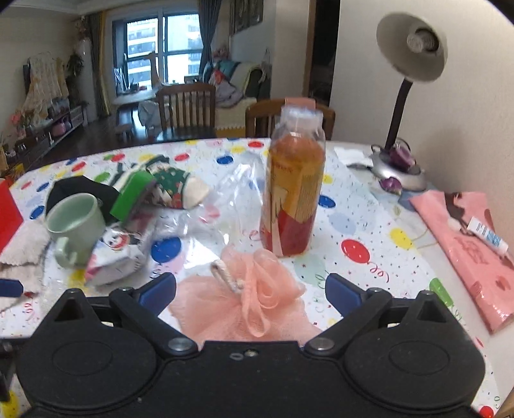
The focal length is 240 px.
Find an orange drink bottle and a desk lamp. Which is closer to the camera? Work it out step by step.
Orange drink bottle: pixel (296, 190), depth ≈ 25.6 cm
Desk lamp: pixel (402, 96), depth ≈ 45.0 cm
Depths: 25.6 < 45.0
Closer: orange drink bottle
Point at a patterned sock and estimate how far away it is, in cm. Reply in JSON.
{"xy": [173, 186], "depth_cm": 37.3}
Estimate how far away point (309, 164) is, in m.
0.24
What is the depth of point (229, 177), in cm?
33.1
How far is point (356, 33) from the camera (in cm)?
70.8
